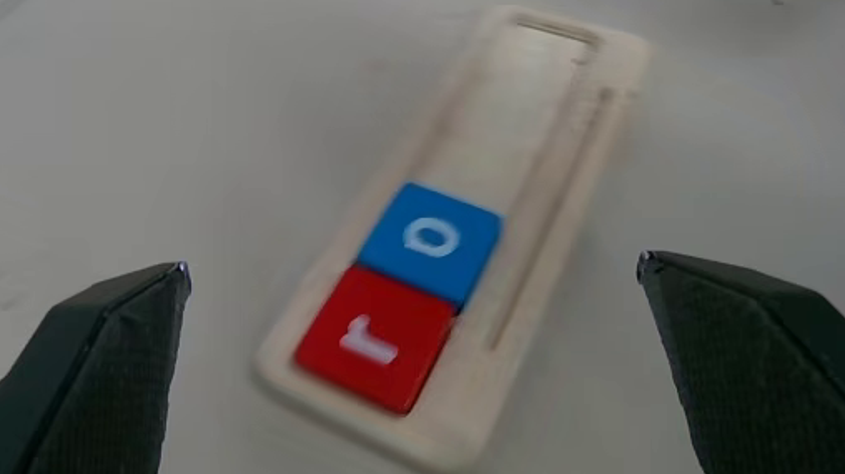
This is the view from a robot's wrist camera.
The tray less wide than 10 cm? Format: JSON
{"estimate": true}
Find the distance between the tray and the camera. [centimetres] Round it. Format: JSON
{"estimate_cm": 22}
